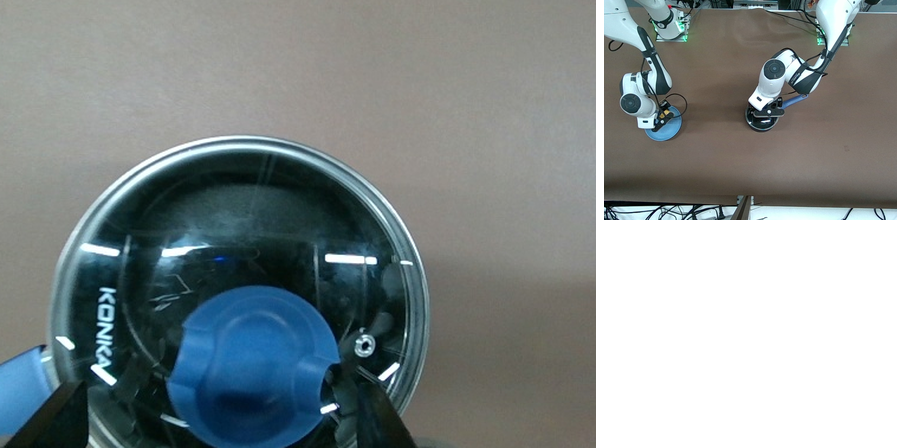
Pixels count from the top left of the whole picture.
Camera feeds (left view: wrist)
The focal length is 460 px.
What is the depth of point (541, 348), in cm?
30.6
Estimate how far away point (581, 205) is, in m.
0.298
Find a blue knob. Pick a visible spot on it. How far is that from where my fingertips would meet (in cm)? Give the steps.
Where the fingertips would meet: pixel (224, 392), depth ≈ 16.4 cm
Blue knob: pixel (255, 370), depth ≈ 15.9 cm
Ahead = object depth - fingertip depth = 15.9 - 16.4 = -0.5 cm
Right of the fingertips ≈ 1.1 cm
Down from the fingertips ≈ -1.0 cm
Total distance = √(ahead² + right² + down²) = √((-0.5)² + 1.1² + (-1.0)²) = 1.6 cm
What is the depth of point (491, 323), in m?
0.303
